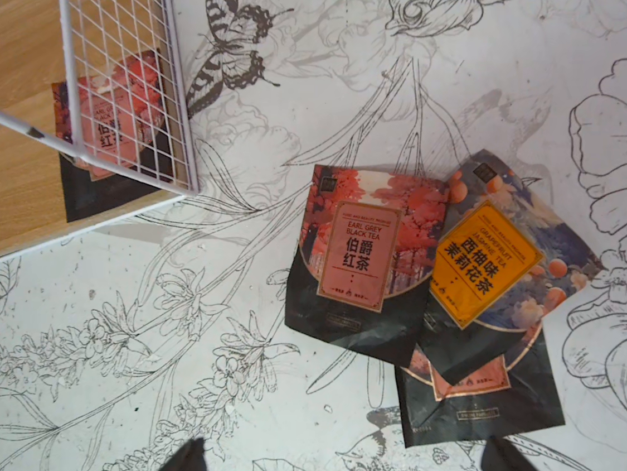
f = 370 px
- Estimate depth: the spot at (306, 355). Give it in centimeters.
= 21.1
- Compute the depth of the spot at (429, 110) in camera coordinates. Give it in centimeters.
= 20.4
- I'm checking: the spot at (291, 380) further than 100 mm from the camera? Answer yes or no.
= Yes.
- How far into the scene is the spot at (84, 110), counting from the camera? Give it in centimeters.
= 25.4
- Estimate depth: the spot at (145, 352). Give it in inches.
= 9.6
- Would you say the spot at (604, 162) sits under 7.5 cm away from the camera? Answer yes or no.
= No.
